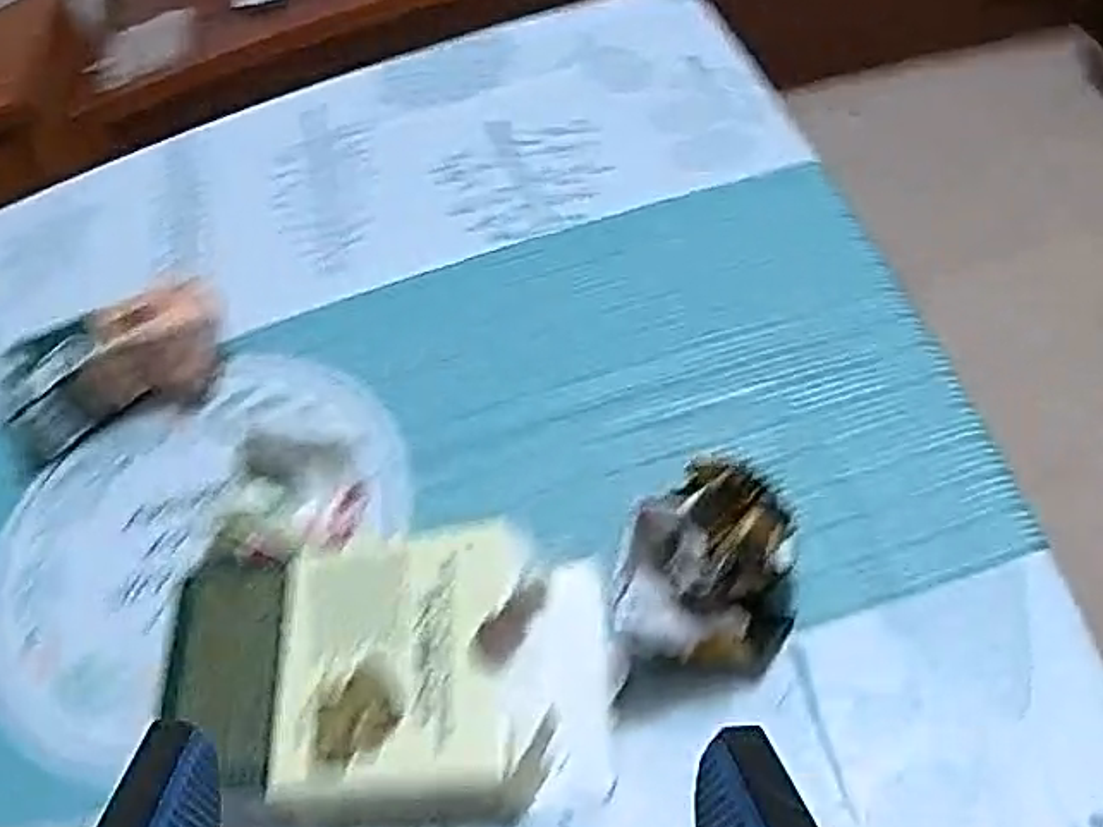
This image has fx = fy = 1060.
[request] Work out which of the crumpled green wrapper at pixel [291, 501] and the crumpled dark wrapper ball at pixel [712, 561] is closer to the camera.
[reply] crumpled dark wrapper ball
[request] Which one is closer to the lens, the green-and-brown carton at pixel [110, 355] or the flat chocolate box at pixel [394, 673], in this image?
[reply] flat chocolate box
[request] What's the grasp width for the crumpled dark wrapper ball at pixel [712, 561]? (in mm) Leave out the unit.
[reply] 62
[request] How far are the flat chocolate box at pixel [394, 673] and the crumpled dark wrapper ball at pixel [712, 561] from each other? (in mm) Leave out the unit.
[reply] 116
